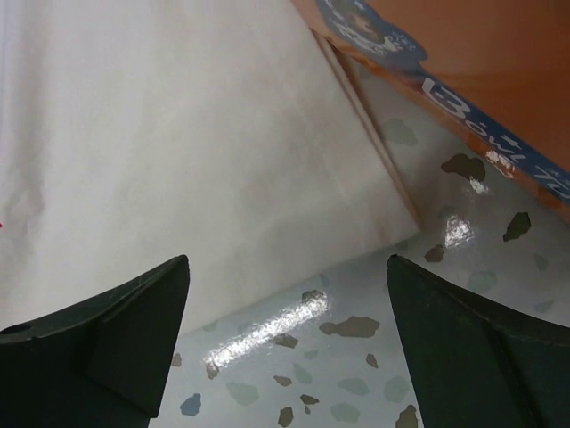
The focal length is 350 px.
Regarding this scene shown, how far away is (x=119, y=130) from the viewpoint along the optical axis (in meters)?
0.200

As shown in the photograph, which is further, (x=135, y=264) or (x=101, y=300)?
(x=135, y=264)

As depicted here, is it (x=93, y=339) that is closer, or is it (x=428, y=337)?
(x=93, y=339)

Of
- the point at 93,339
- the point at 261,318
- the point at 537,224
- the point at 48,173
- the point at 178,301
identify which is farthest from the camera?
the point at 48,173

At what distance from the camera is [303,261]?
185 millimetres

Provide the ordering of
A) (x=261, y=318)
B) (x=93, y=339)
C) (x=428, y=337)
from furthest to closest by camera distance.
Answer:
1. (x=261, y=318)
2. (x=428, y=337)
3. (x=93, y=339)

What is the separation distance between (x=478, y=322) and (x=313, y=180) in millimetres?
114

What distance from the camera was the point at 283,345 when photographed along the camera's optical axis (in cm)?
19.6

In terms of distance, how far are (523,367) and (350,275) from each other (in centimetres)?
12.0

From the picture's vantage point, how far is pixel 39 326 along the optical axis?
0.071m

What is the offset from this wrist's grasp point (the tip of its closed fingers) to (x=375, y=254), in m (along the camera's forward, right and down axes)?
(0.027, 0.043, 0.000)

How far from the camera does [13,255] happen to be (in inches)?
9.18

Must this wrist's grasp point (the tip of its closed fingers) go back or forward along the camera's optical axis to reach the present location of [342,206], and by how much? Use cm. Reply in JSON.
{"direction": "forward", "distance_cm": 2.7}

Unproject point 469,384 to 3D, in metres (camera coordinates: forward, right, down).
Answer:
(0.080, 0.041, 0.038)

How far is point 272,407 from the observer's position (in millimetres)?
203

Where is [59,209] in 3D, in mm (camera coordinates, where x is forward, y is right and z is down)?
(218, -147, -6)

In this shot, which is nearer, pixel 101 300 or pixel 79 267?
pixel 101 300

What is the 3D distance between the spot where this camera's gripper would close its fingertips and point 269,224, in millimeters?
41

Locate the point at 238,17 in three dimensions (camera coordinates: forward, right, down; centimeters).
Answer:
(17.4, -2.7, -10.1)

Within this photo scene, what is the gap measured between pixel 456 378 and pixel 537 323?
24mm

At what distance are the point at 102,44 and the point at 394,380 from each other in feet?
0.800

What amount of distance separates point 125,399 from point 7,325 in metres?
0.223

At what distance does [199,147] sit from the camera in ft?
0.621

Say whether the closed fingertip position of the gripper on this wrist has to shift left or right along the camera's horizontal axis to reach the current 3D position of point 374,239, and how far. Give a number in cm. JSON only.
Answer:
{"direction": "right", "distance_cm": 4.2}

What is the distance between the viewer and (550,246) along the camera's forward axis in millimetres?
157

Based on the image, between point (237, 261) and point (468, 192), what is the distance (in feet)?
0.401

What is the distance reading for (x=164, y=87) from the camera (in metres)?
0.189
